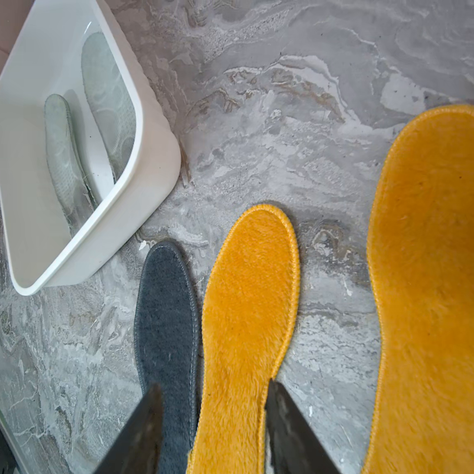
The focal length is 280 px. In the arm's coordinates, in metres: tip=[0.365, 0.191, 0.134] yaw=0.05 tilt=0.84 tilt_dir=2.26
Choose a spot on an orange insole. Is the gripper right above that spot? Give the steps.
Orange insole: at (251, 301)
Going straight down, the gripper lands at: (315, 347)
Offset right in the picture: about -0.045 m
Offset up in the picture: about 0.029 m
Picture right, in the arm's axes = (cos(yaw), sin(yaw)) = (cos(0.05), sin(0.05)) = (0.999, 0.050)
Picture up, in the arm's axes = (-sin(yaw), cos(yaw)) = (-0.050, 0.999)
Move = offset right * picture right + offset up * picture up = -0.045 * (0.999, 0.050) + 0.029 * (-0.050, 0.999) = (-0.046, 0.027) m
Target = tip + move = (0.365, 0.191) + (-0.046, 0.027) = (0.319, 0.218) m
Distance to move = sqrt((-0.046)^2 + 0.027^2) = 0.053 m
Lined up (within 0.02 m)? 0.053 >= 0.02, so no
